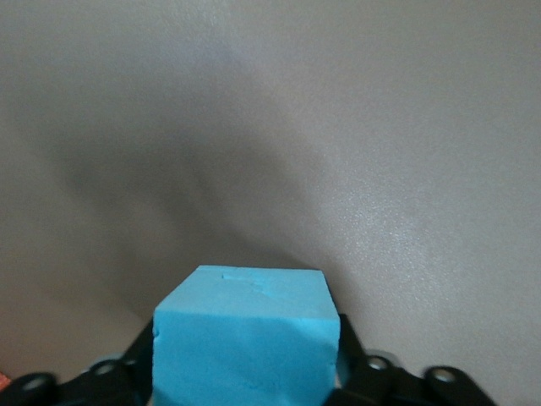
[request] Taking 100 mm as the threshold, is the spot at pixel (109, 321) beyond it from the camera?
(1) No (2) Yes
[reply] 2
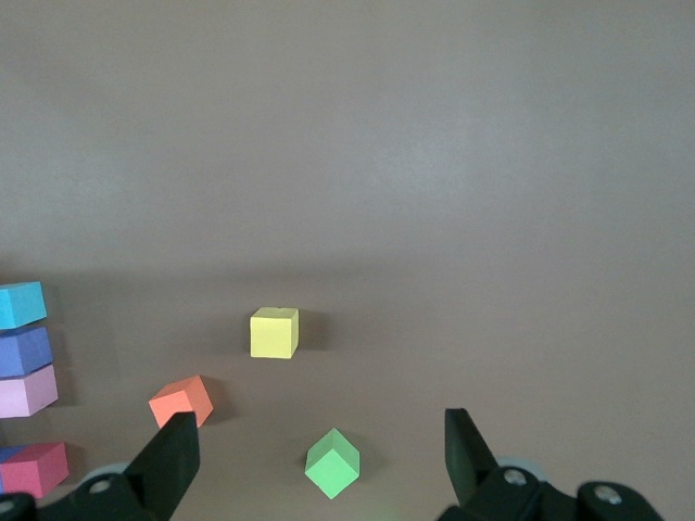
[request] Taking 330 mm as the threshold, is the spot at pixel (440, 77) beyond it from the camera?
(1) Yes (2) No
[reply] 1
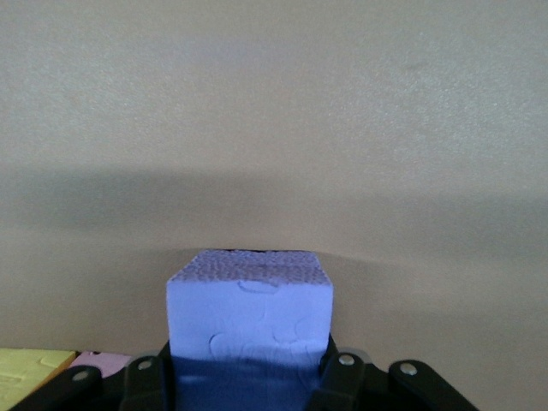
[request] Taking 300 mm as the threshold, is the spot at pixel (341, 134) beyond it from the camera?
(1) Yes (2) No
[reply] 2
